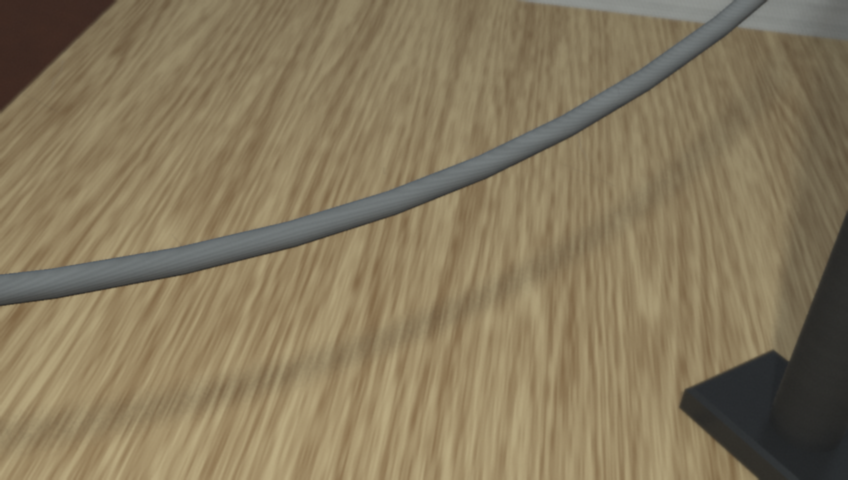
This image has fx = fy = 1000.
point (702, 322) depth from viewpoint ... 48.3 cm
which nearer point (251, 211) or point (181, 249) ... point (181, 249)
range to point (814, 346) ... 37.5 cm
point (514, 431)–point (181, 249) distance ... 25.3 cm
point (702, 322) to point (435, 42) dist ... 33.2 cm
